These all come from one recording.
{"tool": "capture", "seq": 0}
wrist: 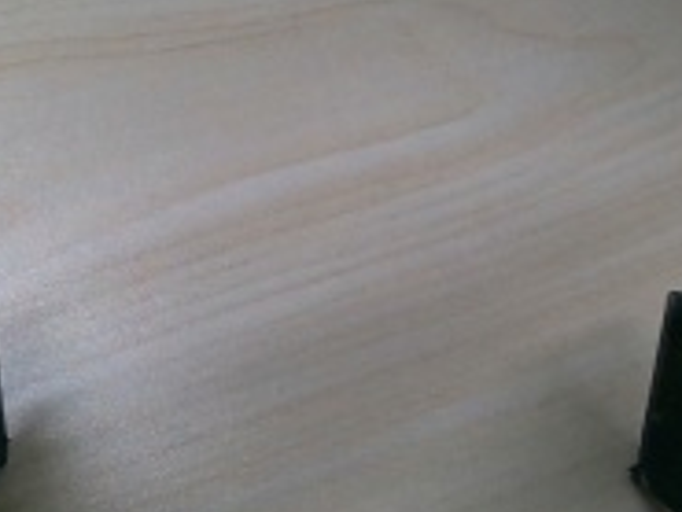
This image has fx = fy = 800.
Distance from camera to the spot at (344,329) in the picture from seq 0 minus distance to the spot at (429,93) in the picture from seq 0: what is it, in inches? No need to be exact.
-1 inch.

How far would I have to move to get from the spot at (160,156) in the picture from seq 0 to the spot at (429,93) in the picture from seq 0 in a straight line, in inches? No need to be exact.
2 inches.

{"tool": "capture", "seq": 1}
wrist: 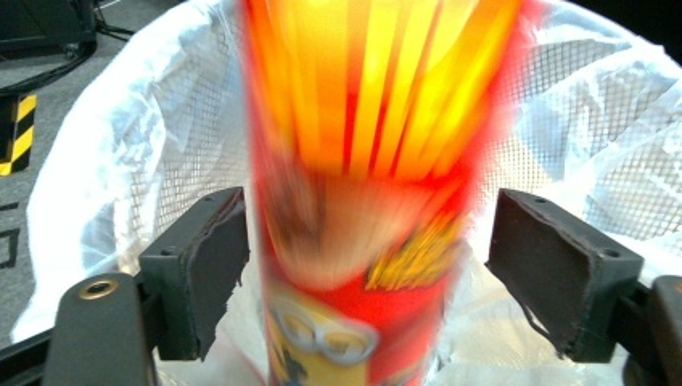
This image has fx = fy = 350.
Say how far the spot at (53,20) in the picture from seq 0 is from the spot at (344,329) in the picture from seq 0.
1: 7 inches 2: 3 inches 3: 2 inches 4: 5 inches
2

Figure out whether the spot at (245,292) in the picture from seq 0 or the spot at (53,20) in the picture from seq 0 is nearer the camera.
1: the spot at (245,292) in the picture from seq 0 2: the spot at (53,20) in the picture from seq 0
1

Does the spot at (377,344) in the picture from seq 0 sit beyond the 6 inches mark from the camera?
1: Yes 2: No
2

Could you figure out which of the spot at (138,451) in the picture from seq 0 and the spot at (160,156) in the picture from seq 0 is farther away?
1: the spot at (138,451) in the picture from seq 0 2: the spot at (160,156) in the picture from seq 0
2

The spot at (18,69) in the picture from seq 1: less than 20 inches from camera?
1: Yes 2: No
2

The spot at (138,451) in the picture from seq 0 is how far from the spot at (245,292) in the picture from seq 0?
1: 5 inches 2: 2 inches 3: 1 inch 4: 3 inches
3

